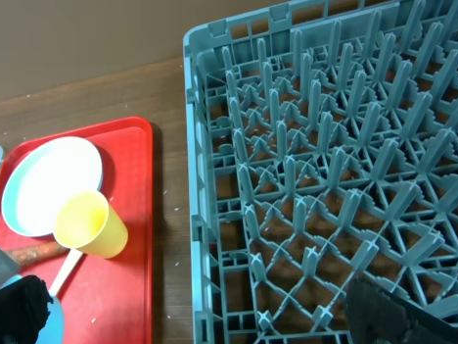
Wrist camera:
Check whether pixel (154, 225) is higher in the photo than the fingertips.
Yes.
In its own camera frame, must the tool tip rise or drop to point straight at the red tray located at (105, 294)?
Down.
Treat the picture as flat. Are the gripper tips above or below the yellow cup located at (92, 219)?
Below.
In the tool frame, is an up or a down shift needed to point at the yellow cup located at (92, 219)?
Down.
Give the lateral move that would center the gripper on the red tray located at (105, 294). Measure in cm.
Left by 12.0 cm.
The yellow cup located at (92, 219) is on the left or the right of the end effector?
Left.
